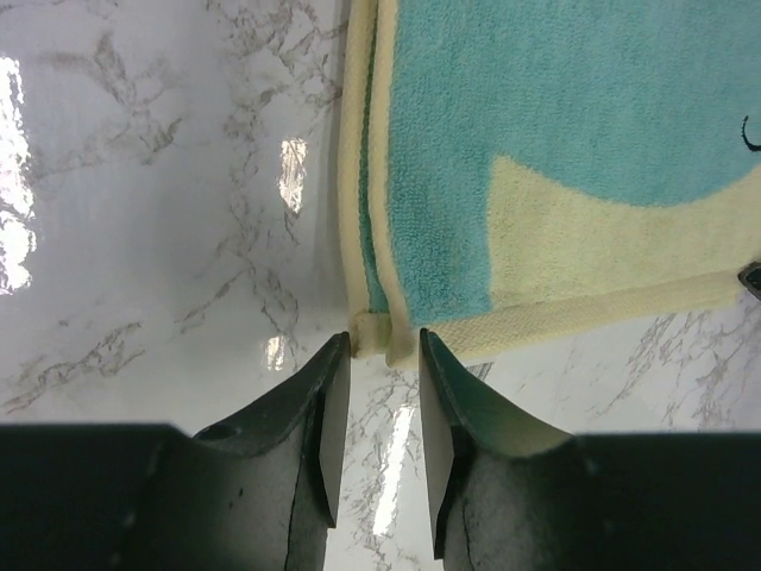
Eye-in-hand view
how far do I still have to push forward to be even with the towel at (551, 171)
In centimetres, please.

6.1 cm

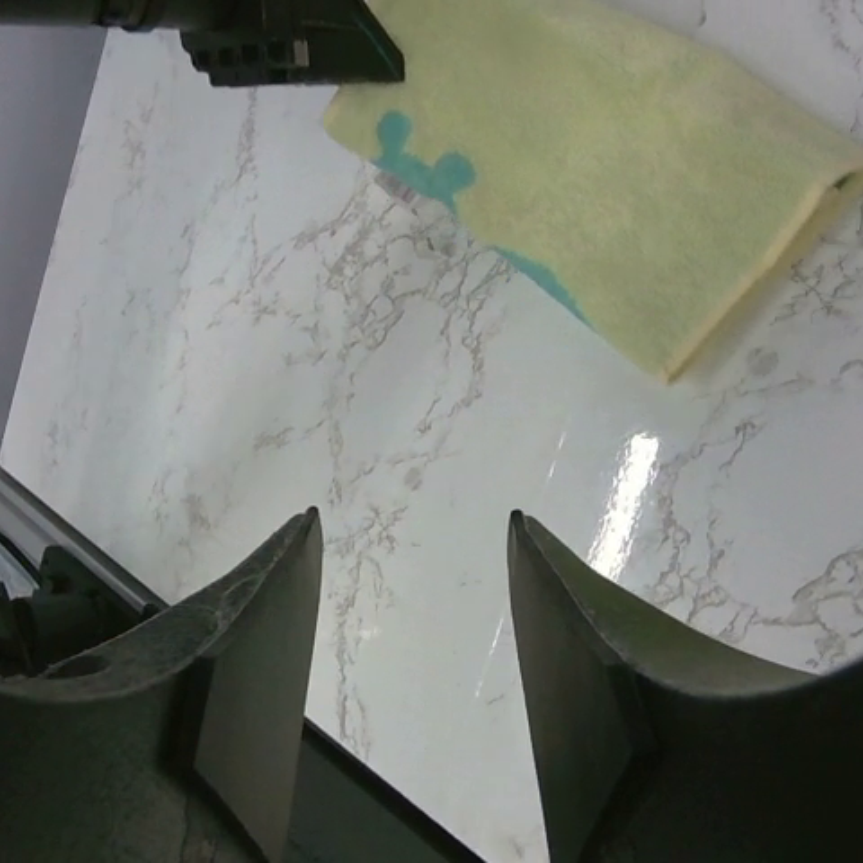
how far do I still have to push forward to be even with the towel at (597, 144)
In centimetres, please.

24.1 cm

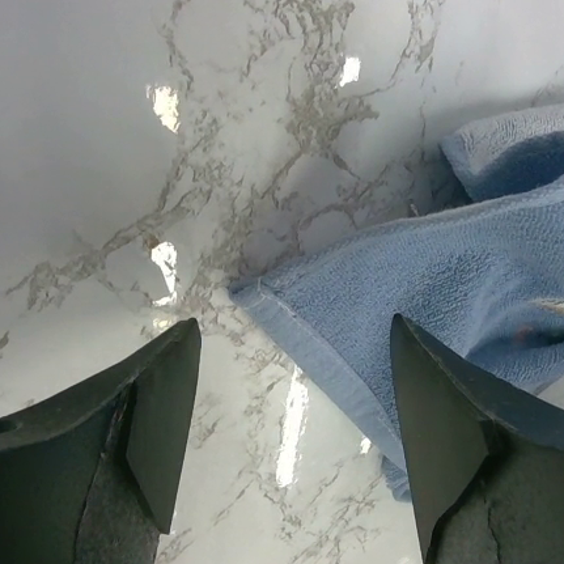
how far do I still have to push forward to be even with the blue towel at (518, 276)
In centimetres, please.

4.0 cm

